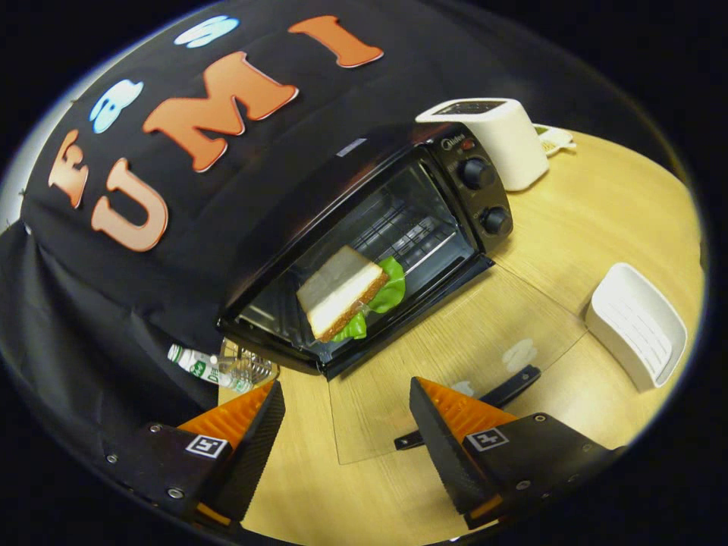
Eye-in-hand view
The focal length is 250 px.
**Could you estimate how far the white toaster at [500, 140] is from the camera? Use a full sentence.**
The distance from the camera to the white toaster at [500, 140] is 25.6 cm.

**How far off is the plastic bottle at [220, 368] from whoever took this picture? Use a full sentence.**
In this image, the depth of the plastic bottle at [220, 368] is roughly 35.9 cm.

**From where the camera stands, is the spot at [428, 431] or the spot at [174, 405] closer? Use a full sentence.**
Of the spot at [428, 431] and the spot at [174, 405], the one in front from the camera's view is the spot at [428, 431].

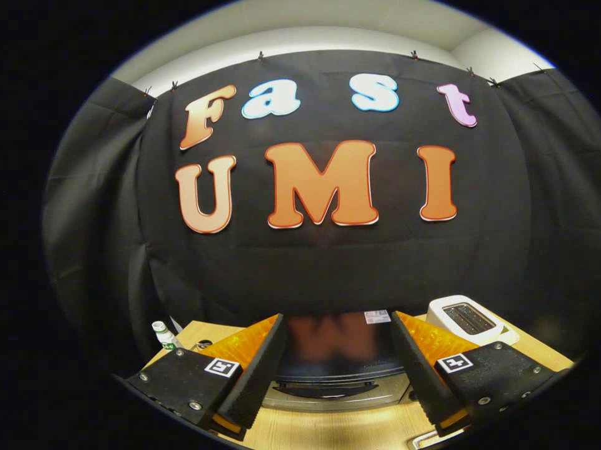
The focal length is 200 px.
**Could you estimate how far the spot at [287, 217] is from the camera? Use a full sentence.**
The distance from the camera to the spot at [287, 217] is 64.3 cm.

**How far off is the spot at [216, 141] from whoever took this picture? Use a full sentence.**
In this image, the depth of the spot at [216, 141] is roughly 68.5 cm.

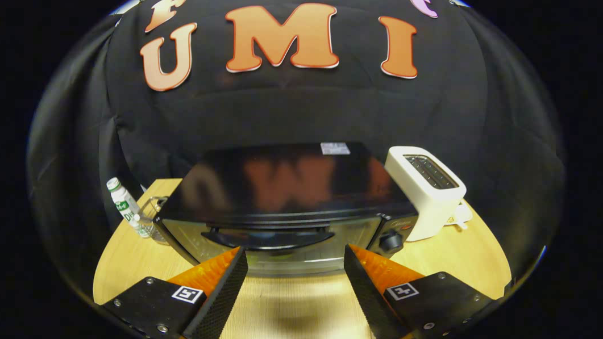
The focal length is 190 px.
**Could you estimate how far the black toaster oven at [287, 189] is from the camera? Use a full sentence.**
The distance from the camera to the black toaster oven at [287, 189] is 21.8 cm.

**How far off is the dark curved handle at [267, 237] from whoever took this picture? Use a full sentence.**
In this image, the depth of the dark curved handle at [267, 237] is roughly 16.6 cm.

